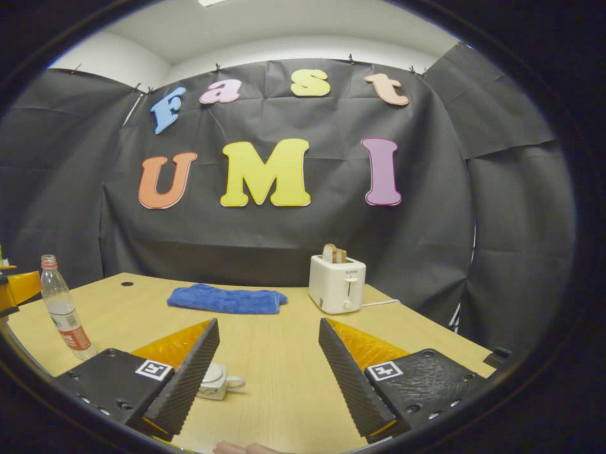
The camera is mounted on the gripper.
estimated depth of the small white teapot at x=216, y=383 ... 16.4 centimeters
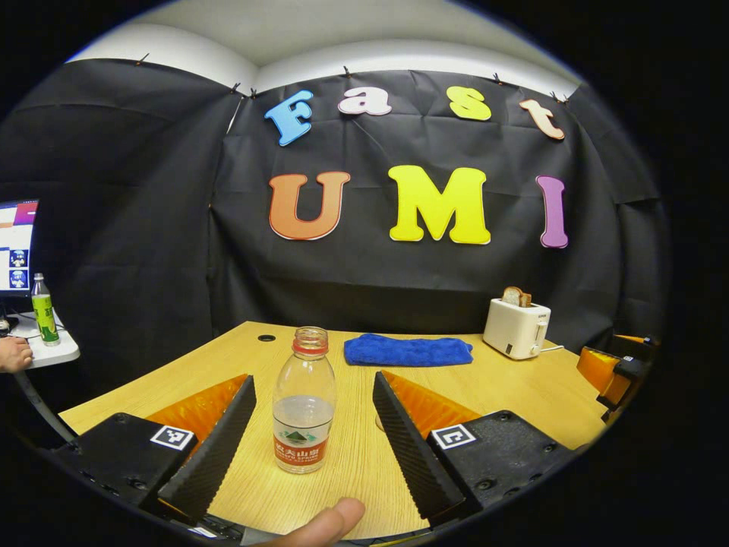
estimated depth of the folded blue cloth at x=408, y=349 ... 57.6 centimeters
